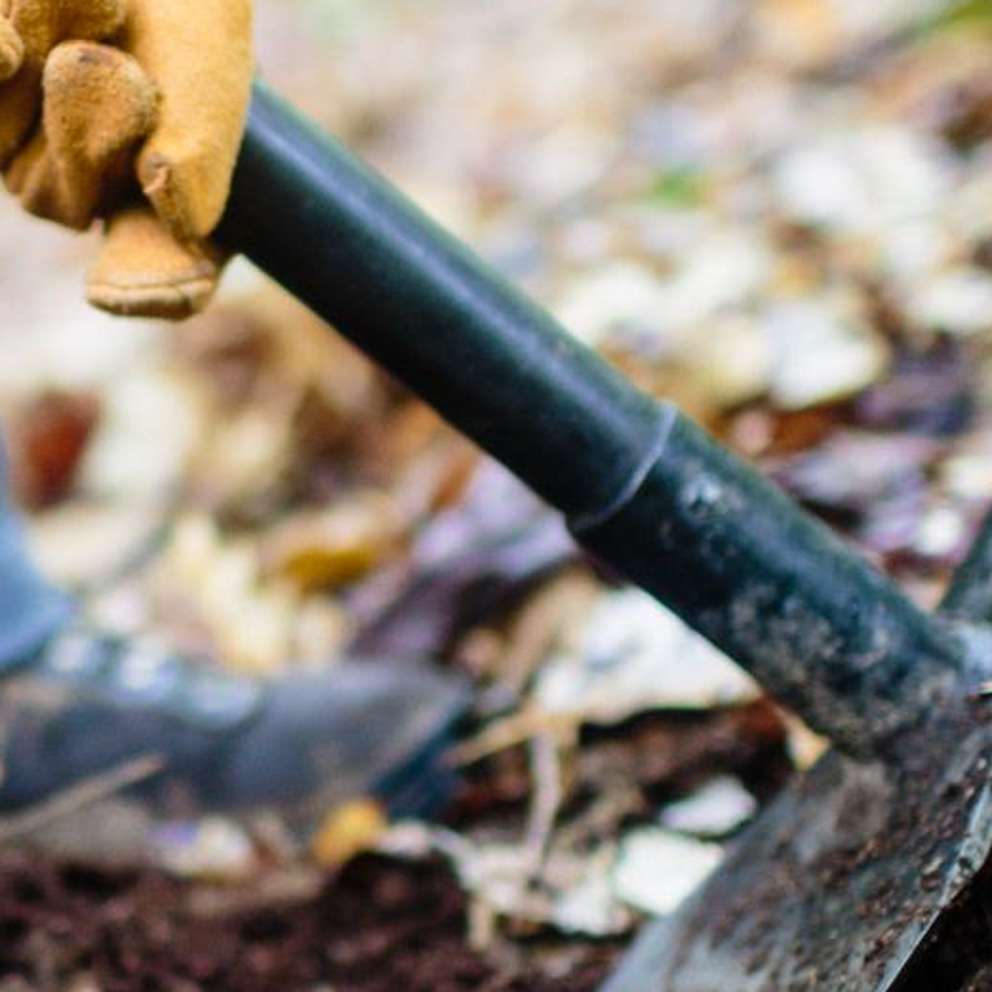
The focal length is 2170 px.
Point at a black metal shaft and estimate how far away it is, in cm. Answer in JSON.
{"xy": [595, 444], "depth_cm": 52.2}
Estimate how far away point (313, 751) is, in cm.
66.5
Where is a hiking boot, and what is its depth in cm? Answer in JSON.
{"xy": [29, 781], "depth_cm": 66.2}
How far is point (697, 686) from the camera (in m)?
0.645
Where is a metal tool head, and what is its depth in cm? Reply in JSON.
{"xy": [852, 838], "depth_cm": 51.8}
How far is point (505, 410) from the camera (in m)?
0.520
